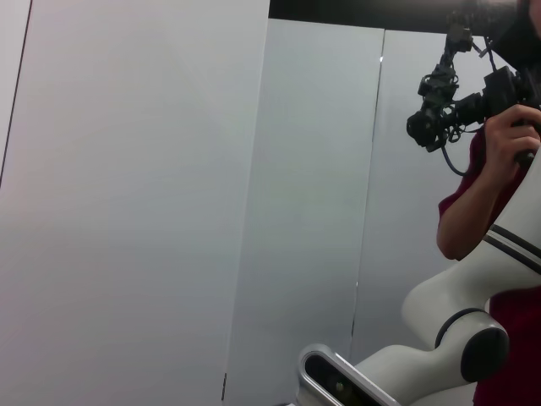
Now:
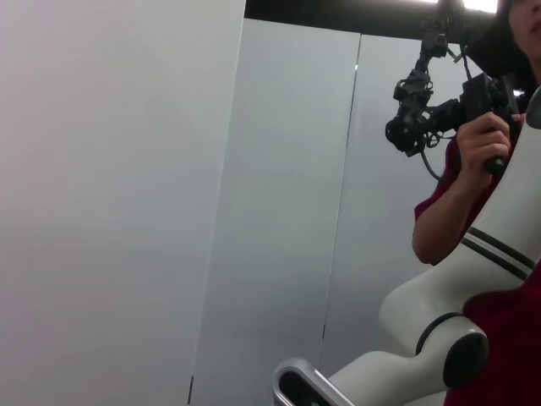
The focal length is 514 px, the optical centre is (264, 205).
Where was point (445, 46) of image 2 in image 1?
[469, 40]
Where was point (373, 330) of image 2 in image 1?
[402, 326]
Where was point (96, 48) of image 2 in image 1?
[126, 56]
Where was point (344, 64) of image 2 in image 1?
[368, 60]
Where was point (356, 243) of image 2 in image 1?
[383, 239]
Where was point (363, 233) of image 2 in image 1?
[391, 229]
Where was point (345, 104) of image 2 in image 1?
[370, 100]
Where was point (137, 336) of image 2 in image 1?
[170, 332]
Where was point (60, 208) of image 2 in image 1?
[95, 211]
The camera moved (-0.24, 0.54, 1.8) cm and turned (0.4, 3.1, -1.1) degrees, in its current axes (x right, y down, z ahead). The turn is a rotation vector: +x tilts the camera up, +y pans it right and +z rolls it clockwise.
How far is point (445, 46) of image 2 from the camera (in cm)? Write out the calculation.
Match in image 1: (469, 40)
Lens distortion: small
With the camera's turn undone = (469, 40) rotated by (-0.4, -3.1, 1.1) degrees = (440, 51)
Parallax in x = 440 - 445 = -5 px, too small to triangulate
Estimated depth ~ 115.4 cm
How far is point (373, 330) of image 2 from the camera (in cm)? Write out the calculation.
Match in image 1: (402, 326)
Lens distortion: small
With the camera's turn undone = (402, 326) rotated by (-0.4, -3.1, 1.1) degrees = (370, 331)
Parallax in x = 370 - 373 = -3 px, too small to triangulate
Estimated depth ~ 138.1 cm
